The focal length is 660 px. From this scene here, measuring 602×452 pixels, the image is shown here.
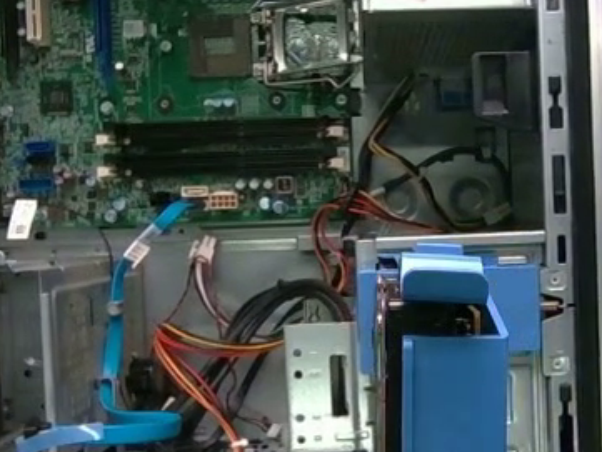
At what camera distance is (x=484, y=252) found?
28.9cm

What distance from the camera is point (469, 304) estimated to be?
12.5 centimetres

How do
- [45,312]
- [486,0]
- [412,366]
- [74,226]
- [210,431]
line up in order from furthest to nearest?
[74,226], [210,431], [45,312], [486,0], [412,366]

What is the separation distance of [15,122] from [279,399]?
25.6cm

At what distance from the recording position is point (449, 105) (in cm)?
44.3

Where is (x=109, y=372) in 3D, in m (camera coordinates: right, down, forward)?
(-0.108, 0.084, 0.392)

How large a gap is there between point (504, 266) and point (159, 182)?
0.830 ft

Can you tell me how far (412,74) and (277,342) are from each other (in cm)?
19.0

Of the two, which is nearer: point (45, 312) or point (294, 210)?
point (45, 312)

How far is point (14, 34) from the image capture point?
0.46 metres

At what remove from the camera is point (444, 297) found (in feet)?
0.40

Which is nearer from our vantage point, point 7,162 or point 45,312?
point 45,312

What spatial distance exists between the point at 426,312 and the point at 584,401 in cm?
19.5

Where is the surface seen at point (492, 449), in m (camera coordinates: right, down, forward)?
(0.036, 0.042, 0.118)

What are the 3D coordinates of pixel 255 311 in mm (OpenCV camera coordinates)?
(-27, 52, 412)

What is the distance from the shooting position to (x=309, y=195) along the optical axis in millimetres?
445

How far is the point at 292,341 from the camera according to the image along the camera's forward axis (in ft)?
0.99

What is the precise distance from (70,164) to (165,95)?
0.254 ft

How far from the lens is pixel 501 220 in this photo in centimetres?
42.9

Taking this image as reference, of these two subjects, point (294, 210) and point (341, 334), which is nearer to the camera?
point (341, 334)

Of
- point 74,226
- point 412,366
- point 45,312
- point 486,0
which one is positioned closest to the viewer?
point 412,366

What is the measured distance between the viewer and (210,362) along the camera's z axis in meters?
0.40

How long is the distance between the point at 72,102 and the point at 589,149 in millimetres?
334
